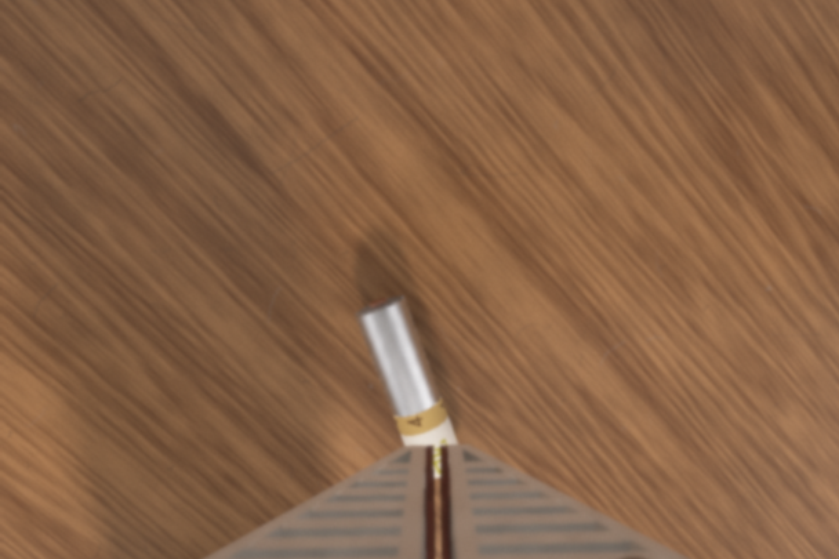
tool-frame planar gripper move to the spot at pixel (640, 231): right by 0.06 meters; up by 0.04 meters
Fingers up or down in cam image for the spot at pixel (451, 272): up
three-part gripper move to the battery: left by 0.01 meters; up by 0.01 meters; forward by 0.05 meters
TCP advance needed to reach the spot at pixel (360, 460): 0.07 meters
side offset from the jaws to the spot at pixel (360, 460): left by 0.02 meters
